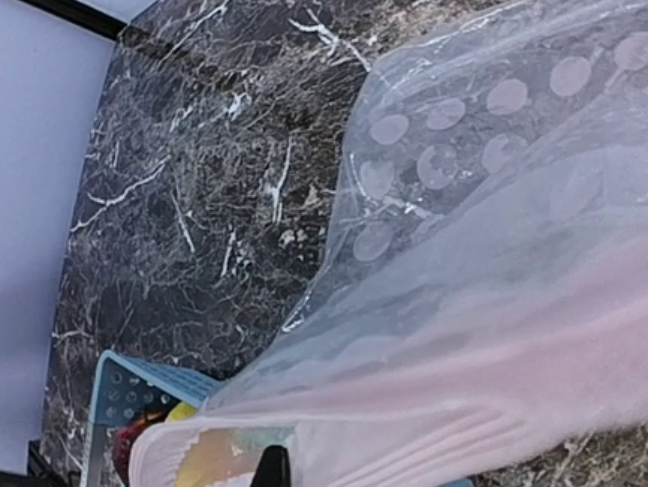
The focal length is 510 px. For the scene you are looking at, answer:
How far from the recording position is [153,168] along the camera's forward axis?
0.555 m

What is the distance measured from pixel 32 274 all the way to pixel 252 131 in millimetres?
500

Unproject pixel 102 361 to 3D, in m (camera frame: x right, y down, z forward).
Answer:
(-0.170, 0.094, 0.366)

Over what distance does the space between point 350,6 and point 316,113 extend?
0.309ft

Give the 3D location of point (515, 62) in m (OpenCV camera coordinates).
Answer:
(0.114, -0.104, 0.274)

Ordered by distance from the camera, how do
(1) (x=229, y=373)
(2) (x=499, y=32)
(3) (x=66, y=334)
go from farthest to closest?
(3) (x=66, y=334), (1) (x=229, y=373), (2) (x=499, y=32)

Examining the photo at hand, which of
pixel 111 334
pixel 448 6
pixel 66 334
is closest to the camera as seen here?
pixel 448 6

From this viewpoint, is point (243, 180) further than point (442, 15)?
Yes

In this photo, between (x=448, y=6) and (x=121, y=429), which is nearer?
(x=448, y=6)

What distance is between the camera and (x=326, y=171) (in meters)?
0.366

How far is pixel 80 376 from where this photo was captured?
0.588 meters

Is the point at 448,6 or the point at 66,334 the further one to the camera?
the point at 66,334

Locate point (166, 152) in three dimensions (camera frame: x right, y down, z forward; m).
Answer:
(-0.173, -0.100, 0.541)

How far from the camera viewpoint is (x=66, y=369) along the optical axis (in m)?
0.626

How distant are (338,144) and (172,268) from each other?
0.219m

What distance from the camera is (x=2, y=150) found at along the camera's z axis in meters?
0.675

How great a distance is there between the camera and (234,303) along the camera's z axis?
0.407 meters

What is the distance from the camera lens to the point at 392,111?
329mm

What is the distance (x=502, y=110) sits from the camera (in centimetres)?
27.5

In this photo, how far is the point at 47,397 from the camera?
0.661 metres

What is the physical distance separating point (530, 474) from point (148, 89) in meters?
0.599

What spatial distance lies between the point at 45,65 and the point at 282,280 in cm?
64.0

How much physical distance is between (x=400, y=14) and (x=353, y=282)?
195 mm
